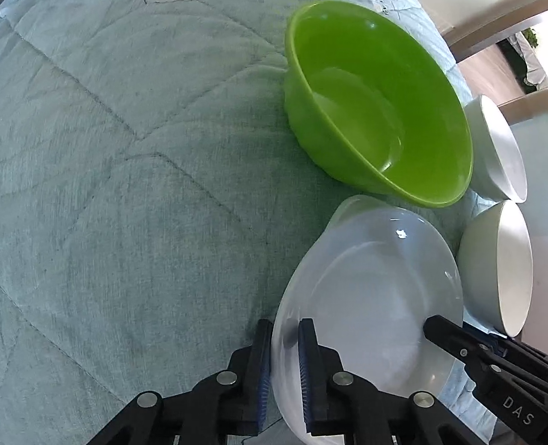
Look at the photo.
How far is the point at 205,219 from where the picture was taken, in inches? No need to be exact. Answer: Approx. 4 in.
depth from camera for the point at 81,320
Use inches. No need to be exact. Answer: Approx. 3 in.
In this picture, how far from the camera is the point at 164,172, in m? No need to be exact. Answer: Approx. 0.09 m.
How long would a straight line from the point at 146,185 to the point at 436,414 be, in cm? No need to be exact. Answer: Approx. 12 cm.
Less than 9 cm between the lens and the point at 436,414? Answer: Yes.
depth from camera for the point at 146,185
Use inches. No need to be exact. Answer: Approx. 3 in.
